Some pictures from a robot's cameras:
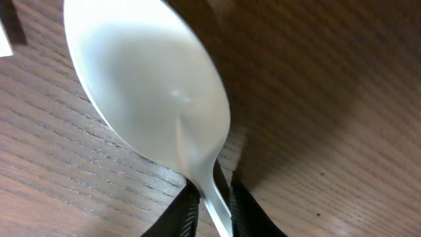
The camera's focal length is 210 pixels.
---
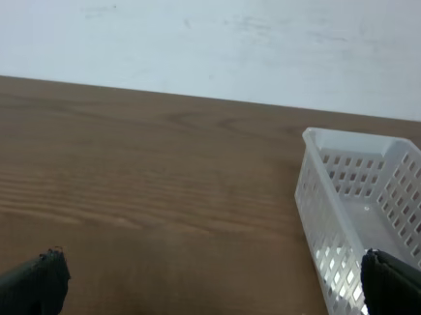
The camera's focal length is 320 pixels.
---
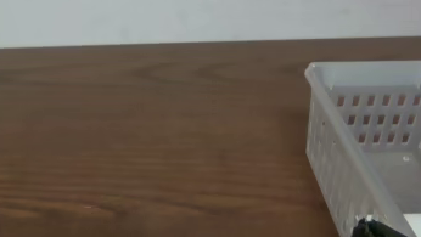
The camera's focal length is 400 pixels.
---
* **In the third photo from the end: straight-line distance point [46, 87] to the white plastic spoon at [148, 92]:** 0.03 m
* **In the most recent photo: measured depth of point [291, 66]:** 0.55 m
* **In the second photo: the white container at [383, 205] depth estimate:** 0.37 m
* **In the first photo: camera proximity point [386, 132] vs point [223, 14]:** Point [223, 14]
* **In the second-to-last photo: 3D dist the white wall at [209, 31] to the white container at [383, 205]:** 0.38 m
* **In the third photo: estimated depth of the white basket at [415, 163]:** 0.38 m
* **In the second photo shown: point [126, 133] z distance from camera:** 0.47 m
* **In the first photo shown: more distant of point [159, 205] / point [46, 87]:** Point [159, 205]
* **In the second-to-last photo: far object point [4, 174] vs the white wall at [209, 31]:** The white wall at [209, 31]
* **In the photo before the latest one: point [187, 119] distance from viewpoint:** 0.53 m
